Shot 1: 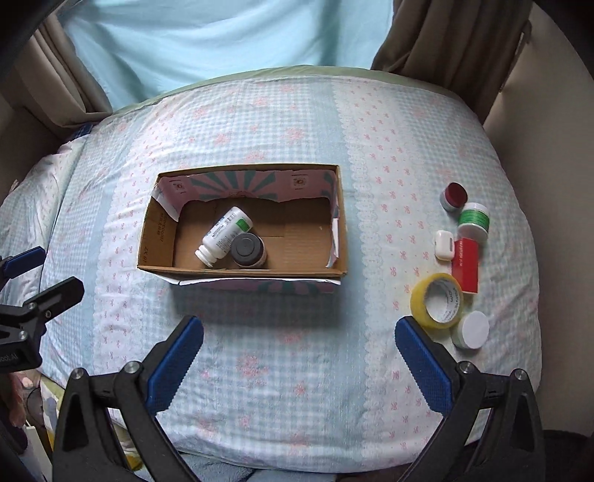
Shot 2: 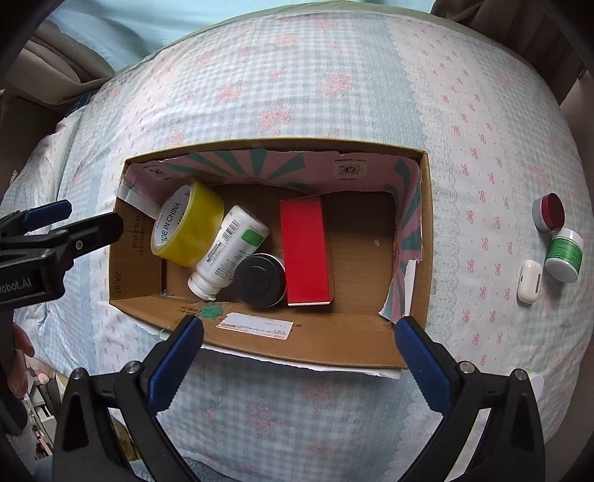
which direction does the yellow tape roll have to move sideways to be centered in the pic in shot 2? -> right
